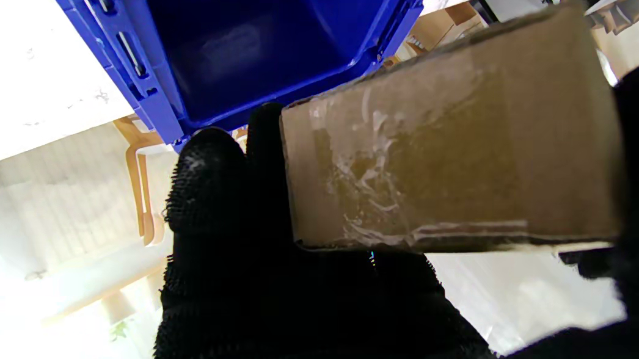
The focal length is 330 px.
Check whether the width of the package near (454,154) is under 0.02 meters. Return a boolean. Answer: false
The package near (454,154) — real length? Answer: ~0.076 meters
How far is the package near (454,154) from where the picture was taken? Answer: ~0.069 meters
